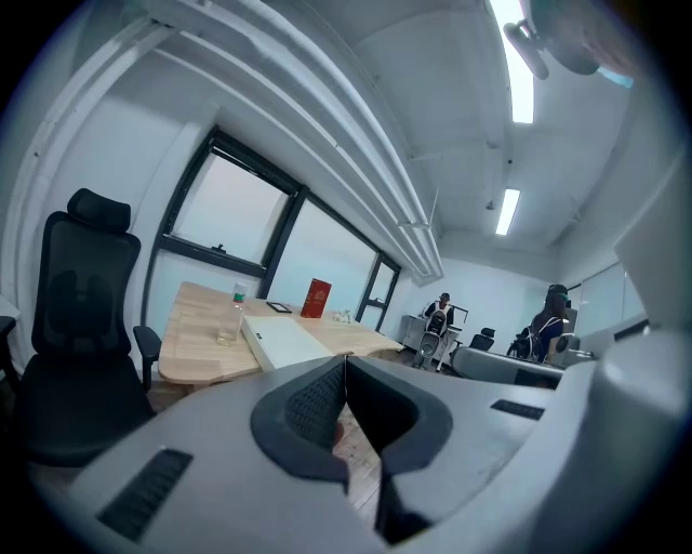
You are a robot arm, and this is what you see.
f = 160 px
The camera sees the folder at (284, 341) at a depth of 1.7 ft.
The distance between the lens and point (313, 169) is 3.8 ft.
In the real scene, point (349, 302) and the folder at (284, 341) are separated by 6.2 ft, point to point.
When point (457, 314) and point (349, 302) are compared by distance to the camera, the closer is point (349, 302).
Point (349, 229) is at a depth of 6.5 ft.
